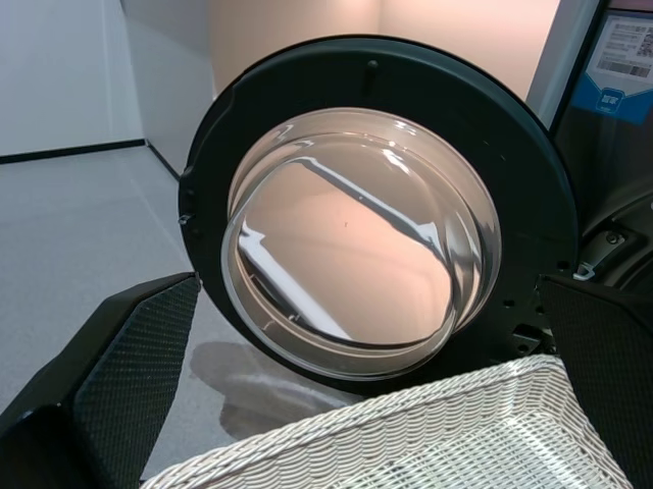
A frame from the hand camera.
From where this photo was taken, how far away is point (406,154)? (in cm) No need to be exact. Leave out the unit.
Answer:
35
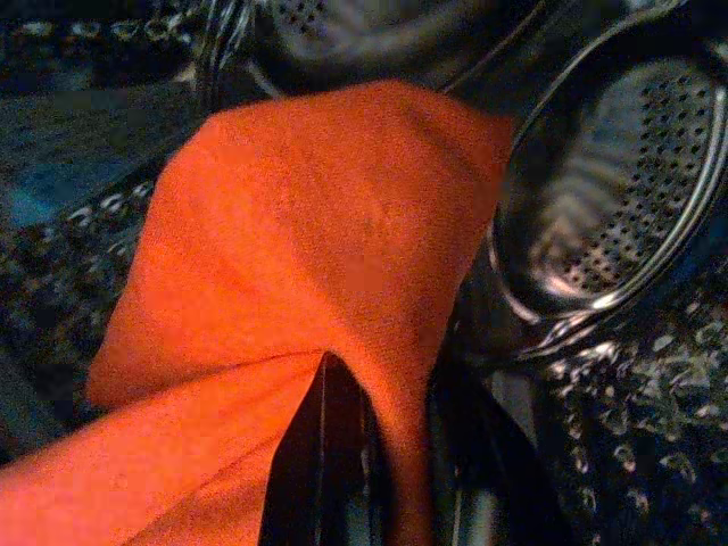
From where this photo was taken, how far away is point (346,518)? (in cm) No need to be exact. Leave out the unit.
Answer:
7
